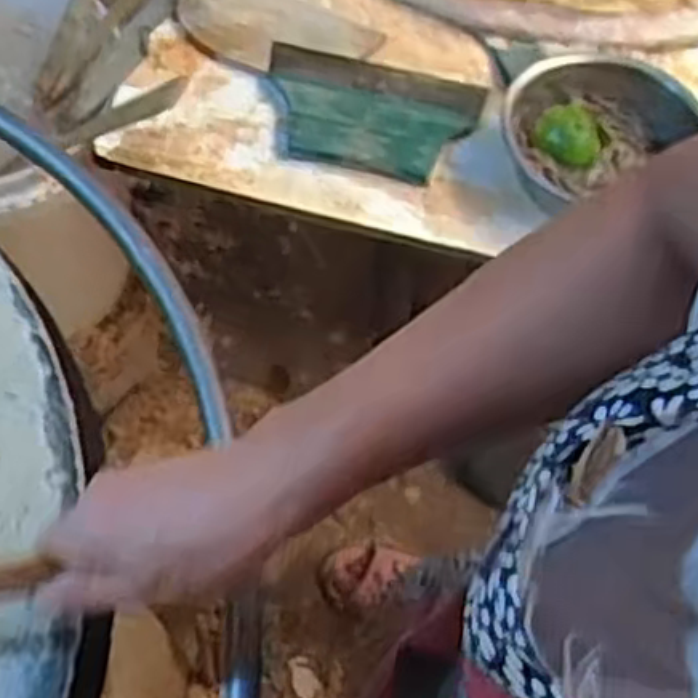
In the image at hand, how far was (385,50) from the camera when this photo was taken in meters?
0.95

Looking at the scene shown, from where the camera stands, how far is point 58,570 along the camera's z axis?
0.47m

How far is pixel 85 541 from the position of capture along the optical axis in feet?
1.54

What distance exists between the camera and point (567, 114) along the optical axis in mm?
899

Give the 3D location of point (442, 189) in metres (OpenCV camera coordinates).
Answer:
(0.076, -0.136, 0.891)

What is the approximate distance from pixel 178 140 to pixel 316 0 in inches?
8.22

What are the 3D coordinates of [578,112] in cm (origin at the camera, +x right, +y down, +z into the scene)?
(18.9, -20.0, 89.6)

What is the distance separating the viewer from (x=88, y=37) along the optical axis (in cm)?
97.6

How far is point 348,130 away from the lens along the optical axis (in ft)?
2.93

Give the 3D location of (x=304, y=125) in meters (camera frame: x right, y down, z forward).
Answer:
(-0.040, -0.193, 0.896)

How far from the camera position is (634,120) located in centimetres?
93.1

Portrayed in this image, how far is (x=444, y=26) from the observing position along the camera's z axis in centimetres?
97.2

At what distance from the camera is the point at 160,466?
0.49 meters
